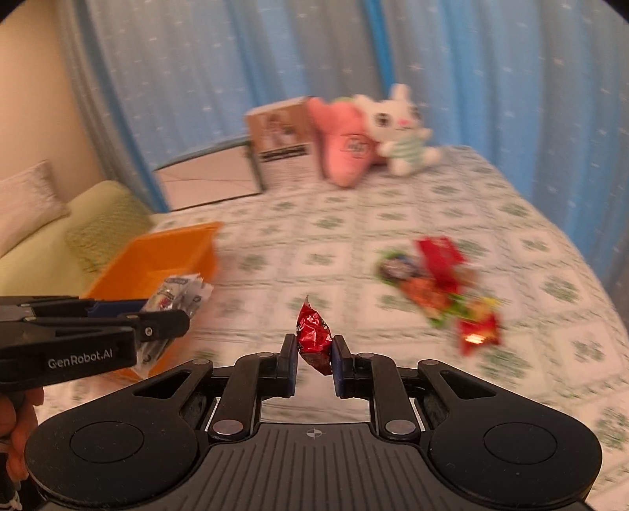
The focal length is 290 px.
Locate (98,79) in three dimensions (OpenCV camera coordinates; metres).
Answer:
(-1.074, -0.961, 0.925)

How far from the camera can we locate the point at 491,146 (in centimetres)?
65.9

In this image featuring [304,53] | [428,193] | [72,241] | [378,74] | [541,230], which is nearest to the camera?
[541,230]

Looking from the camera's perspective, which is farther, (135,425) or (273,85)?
(273,85)

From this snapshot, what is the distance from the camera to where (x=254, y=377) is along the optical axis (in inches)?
3.17

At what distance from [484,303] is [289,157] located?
0.492 m

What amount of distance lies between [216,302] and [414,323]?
0.254 m

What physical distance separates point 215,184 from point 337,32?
498 mm

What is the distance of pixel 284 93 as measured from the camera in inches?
30.99

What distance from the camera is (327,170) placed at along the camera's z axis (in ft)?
2.050

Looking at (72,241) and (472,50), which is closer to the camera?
(472,50)

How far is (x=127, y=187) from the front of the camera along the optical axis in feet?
4.386

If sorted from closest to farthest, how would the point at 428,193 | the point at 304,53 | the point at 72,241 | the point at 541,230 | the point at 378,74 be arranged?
the point at 541,230 < the point at 428,193 < the point at 378,74 < the point at 304,53 < the point at 72,241

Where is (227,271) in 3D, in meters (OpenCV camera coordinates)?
(-0.131, 0.000, 0.432)

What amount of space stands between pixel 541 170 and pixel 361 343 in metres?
0.780

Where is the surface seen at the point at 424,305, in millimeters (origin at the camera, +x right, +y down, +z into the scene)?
(112, 34, 280)

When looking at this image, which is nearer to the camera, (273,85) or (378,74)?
(378,74)

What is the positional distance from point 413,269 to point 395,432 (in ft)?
0.909

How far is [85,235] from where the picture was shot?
101.3cm

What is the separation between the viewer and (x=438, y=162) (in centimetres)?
57.6

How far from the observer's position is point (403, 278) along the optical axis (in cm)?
30.9

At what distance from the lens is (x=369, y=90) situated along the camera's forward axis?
0.636 metres

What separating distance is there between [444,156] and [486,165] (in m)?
0.109
